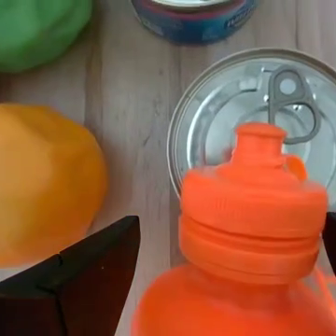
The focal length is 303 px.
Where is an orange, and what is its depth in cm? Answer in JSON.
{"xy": [4, 182], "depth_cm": 9.9}
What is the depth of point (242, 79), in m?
0.128
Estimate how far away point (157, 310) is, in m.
0.096
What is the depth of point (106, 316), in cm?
8.0
